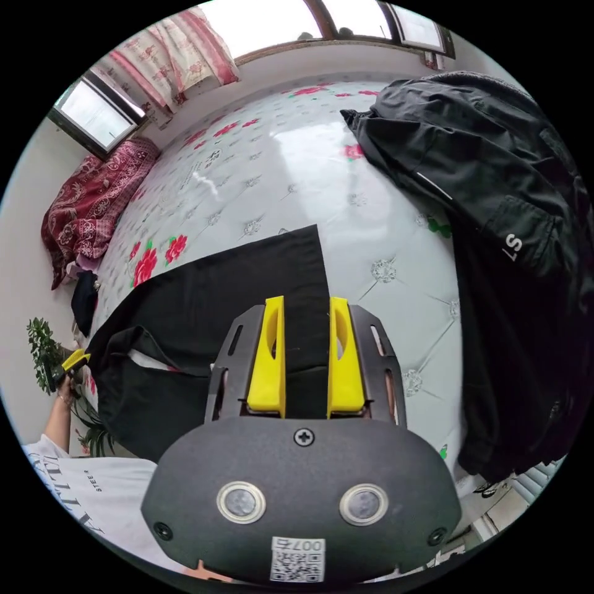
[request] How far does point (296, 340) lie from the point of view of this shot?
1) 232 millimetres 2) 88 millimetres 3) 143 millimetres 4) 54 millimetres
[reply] 1
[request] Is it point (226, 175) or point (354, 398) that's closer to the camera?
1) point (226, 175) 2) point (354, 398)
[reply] 2
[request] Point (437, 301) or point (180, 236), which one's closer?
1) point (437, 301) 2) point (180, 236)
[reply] 1
